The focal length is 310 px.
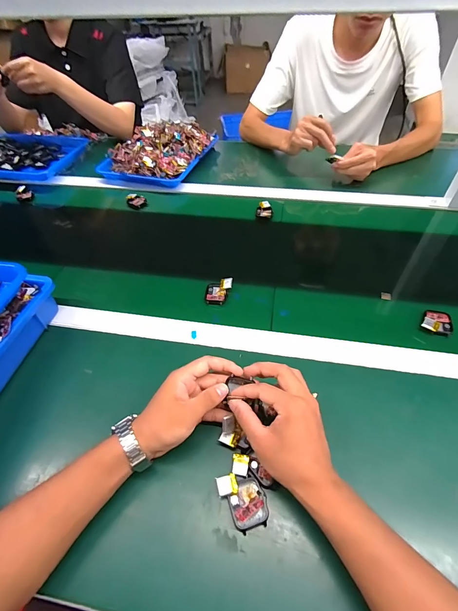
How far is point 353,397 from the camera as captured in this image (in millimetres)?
402

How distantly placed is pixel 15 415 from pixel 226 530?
1.072 feet

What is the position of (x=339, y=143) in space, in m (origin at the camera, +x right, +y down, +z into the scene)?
(0.346, -0.509, 0.958)

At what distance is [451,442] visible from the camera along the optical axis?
0.362 meters

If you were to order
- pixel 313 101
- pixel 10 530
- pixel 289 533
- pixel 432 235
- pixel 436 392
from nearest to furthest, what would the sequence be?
pixel 10 530, pixel 289 533, pixel 436 392, pixel 432 235, pixel 313 101

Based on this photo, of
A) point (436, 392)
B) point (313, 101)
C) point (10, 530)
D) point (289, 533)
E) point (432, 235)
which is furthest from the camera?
point (313, 101)

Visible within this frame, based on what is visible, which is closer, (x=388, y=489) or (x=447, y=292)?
(x=388, y=489)

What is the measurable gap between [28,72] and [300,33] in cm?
68.0

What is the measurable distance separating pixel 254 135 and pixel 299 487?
87.7 centimetres

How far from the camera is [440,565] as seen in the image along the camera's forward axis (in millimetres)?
295

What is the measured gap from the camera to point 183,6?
21.9 cm

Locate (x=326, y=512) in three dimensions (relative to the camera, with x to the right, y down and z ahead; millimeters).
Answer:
(87, 185, 274)

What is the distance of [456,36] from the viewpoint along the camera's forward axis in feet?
5.892

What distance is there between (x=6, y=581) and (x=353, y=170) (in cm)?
86.2

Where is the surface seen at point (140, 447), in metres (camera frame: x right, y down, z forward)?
(-0.092, 0.148, 0.318)

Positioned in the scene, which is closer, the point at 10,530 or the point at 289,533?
the point at 10,530

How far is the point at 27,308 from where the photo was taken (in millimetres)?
429

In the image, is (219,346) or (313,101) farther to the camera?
(313,101)

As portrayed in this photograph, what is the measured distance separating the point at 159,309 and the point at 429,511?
18.92 inches

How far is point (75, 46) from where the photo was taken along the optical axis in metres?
0.895

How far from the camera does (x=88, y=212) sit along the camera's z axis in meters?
1.075

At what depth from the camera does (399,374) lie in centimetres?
42.0

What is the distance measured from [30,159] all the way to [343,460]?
3.288 ft
